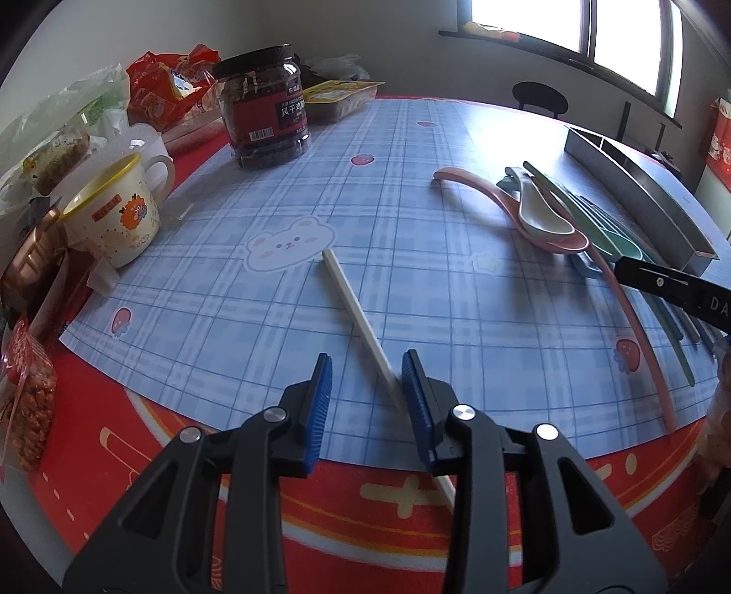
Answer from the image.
Question: How far off is pixel (423, 337) from whoever took this picture?
Answer: 5.5 inches.

Question: quick q: pixel (303, 256) under 3 inches from the cam? Reply YES or NO.
Answer: NO.

Question: Out of pixel (401, 349) and pixel (389, 293), which one is the farther away?
Answer: Pixel (389, 293).

Question: Could you work out the distance between pixel (557, 400) and pixel (410, 330)?
Answer: 3.4 inches.

Question: How distant is pixel (532, 254) from pixel (303, 256)?
Answer: 6.3 inches.

Question: What distance separates pixel (557, 400) from the camera?
Answer: 4.3 inches.

Question: Tell me the distance between pixel (401, 349) and pixel (423, 337).
Answer: 0.5 inches.

